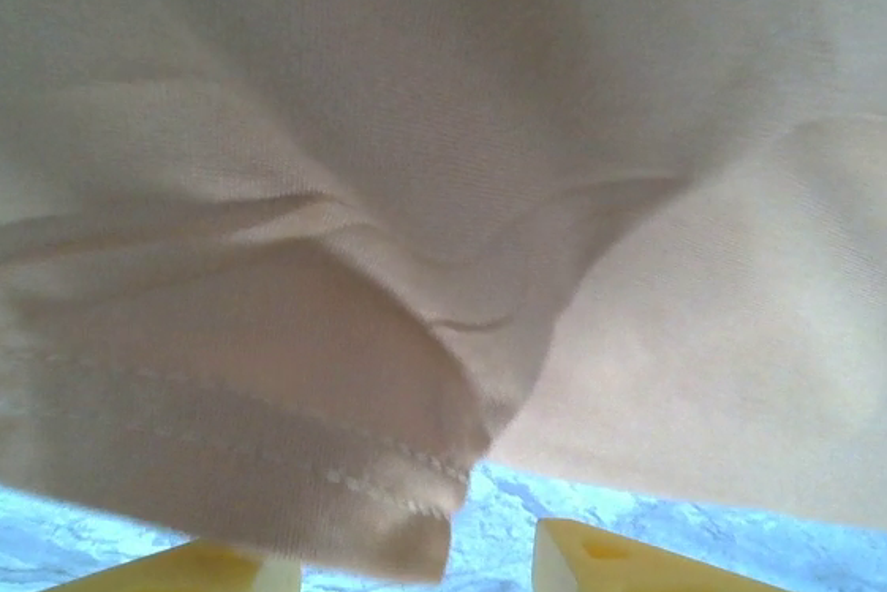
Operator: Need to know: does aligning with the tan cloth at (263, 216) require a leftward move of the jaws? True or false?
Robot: True.
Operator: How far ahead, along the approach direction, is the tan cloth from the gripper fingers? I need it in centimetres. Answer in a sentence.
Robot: The approach-axis offset between the TCP and the tan cloth is 1.4 cm.
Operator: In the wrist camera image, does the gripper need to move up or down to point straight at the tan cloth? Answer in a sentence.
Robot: For pointing at the tan cloth, the required shift in the wrist image is up.
